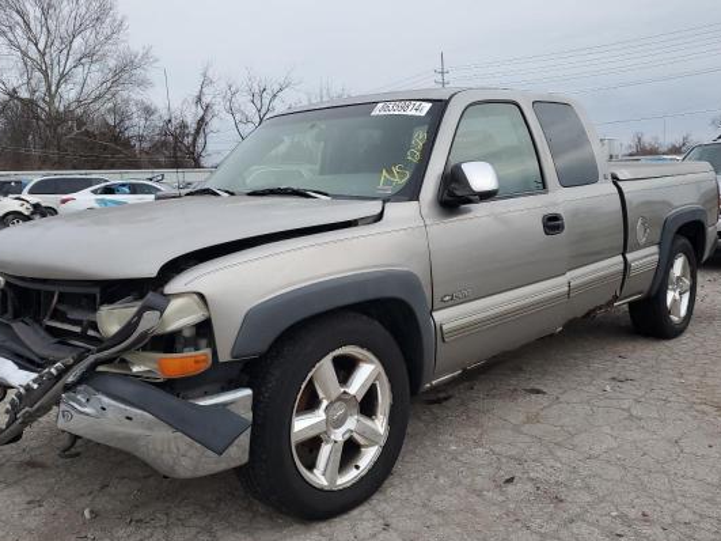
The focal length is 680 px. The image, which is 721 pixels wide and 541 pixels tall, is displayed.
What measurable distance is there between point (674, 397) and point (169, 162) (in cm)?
5198

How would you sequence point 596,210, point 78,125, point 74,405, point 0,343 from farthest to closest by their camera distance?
point 78,125 > point 596,210 > point 0,343 > point 74,405

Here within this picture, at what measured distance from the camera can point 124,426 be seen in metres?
2.25

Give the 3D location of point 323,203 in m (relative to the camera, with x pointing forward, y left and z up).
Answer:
(3.00, 0.16, 0.30)

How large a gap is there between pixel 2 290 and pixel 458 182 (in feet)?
7.08

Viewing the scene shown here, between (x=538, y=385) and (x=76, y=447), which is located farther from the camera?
(x=538, y=385)

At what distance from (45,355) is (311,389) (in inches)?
41.4

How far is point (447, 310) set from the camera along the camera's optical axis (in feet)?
10.5

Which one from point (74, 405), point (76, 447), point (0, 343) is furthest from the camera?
point (76, 447)

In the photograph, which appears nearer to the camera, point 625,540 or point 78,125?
point 625,540

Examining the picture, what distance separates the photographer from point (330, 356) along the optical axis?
2654mm

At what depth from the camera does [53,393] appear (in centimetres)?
236

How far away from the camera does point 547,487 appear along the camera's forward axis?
3.03 m

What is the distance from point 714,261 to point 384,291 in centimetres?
878

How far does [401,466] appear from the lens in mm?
3229

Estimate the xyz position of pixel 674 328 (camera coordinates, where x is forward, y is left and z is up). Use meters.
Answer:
(5.40, -2.48, -0.46)

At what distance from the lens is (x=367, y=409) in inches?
116

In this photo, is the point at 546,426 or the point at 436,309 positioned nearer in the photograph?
the point at 436,309

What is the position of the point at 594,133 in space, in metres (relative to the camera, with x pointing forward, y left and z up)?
(4.61, -1.58, 0.92)

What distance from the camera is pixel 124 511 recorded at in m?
2.89

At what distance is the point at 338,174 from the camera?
3.44 m

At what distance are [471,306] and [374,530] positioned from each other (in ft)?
3.83

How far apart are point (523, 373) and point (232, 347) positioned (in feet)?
9.22
